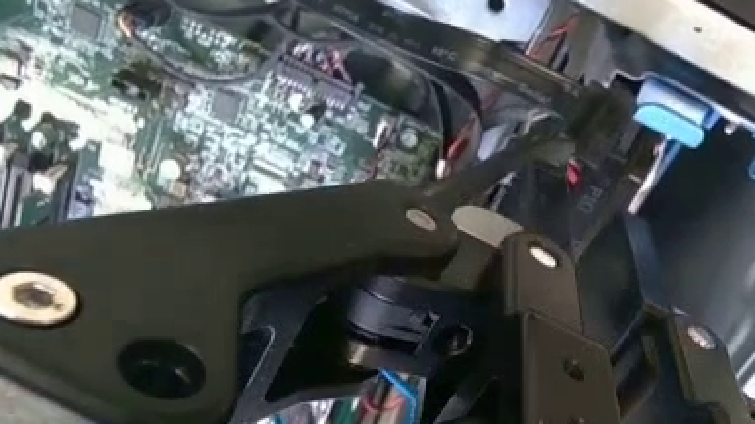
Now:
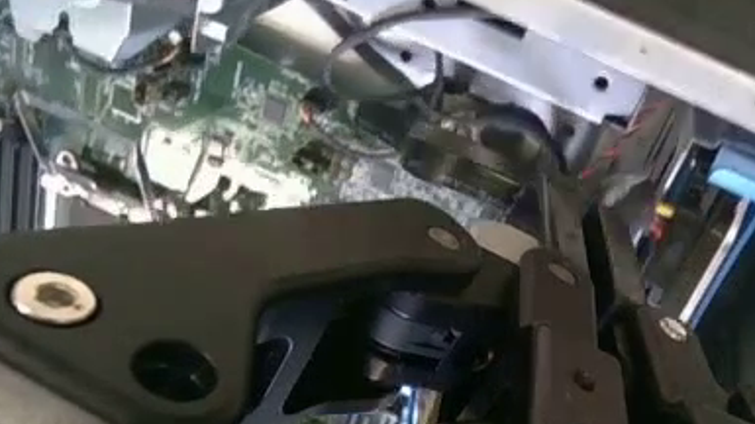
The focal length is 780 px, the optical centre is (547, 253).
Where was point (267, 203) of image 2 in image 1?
[80, 135]
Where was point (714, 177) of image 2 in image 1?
[640, 115]
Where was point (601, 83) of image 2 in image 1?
[495, 3]
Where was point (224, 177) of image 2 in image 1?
[22, 102]
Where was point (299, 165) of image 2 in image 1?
[121, 90]
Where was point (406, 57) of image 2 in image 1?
out of view
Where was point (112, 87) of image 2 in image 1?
out of view
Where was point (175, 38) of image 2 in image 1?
out of view
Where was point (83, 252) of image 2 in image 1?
on the gripper
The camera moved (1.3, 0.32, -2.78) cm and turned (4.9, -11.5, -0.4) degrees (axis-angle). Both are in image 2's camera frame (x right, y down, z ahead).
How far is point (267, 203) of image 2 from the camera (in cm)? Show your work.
Match in image 1: (80, 135)
Lens distortion: small
Corrected for the turn = (80, 135) rotated by (-4.9, 11.5, 0.4) degrees = (276, 208)
Parallax in x = 276 − 267 = 9 px, too small to triangulate
Depth ≈ 39.3 cm
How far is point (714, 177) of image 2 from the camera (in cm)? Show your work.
Match in image 1: (640, 115)
Lens distortion: small
Corrected for the turn = (640, 115) rotated by (-4.9, 11.5, 0.4) degrees = (804, 180)
Parallax in x = 804 − 714 = 90 px
Pixels from centre = 804 − 547 = 257 px
Depth = (focal length × move right − pixels from centre × move ahead) ÷ parallax = (780 × 1.3 − 257 × (-2.78)) ÷ 90 = (1014 − (-714.46)) ÷ 90 = 1728.46 ÷ 90 = 19.2 cm
